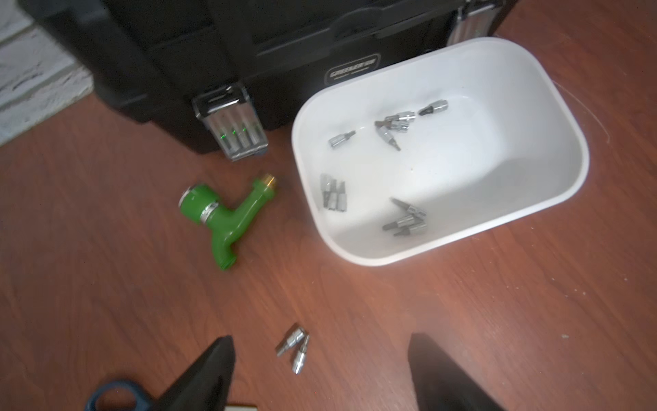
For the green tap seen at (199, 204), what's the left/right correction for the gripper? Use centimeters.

13.1cm left

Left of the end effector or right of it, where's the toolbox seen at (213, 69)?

Left

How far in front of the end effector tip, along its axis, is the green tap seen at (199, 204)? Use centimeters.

15.7cm

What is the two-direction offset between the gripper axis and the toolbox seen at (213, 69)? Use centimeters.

8.6cm left, 9.9cm up

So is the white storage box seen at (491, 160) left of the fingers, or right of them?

Right

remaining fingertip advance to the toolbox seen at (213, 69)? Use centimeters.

14.4cm

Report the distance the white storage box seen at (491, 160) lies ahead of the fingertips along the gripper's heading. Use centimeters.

19.8cm

